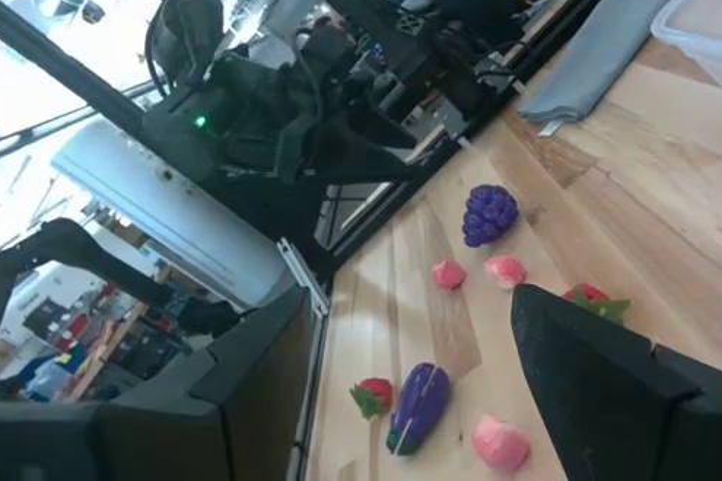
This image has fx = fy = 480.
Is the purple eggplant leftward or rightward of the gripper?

right

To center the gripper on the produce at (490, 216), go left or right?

right

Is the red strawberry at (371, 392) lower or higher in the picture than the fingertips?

lower

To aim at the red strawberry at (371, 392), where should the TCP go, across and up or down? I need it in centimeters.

1 to the left, 24 down

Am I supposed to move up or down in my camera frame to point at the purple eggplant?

down

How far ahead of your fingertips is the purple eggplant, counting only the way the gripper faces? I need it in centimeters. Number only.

20

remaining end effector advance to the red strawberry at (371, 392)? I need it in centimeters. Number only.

25

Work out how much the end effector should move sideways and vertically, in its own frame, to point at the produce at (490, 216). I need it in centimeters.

10 to the right, 10 down

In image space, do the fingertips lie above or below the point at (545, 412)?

above

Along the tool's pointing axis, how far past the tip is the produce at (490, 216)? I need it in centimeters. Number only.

33

